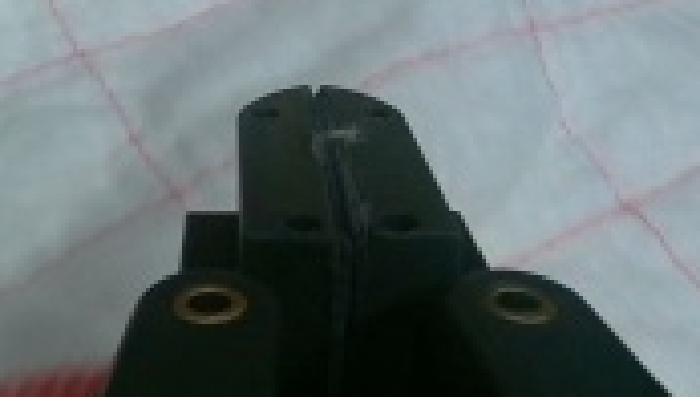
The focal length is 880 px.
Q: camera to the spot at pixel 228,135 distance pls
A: ~7 in
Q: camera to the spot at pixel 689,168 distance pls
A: ~8 in
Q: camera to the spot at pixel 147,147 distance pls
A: ~7 in
